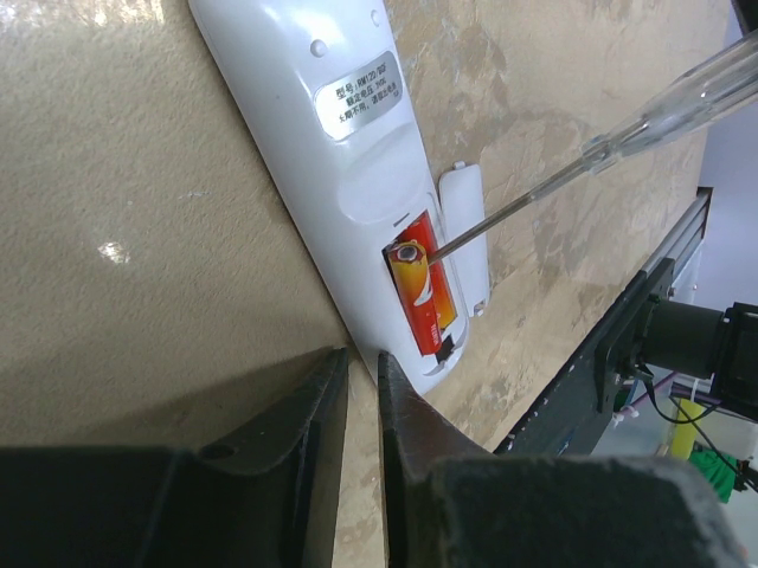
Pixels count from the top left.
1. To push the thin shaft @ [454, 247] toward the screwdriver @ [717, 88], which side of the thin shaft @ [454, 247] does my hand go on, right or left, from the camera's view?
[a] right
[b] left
b
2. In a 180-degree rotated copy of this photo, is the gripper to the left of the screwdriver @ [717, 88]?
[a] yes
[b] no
b
